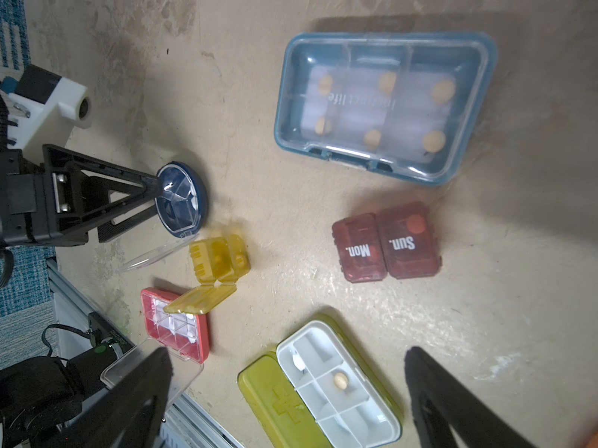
The camera is separated from the brown pillbox @ (386,242) by 15.3 cm.
Between the point at (272,419) and the point at (451,108), the lens is nearest to the point at (451,108).
From the viewpoint, the point at (252,174) is farther than the point at (422,114) by approximately 7.6 cm.
From the viewpoint of this photo, the point at (83,73) is 33.2 cm away.
The camera is separated from the point at (236,38) by 20.4 cm.
Going straight from the point at (451,108) to the point at (83,73) covers 44.6 cm.
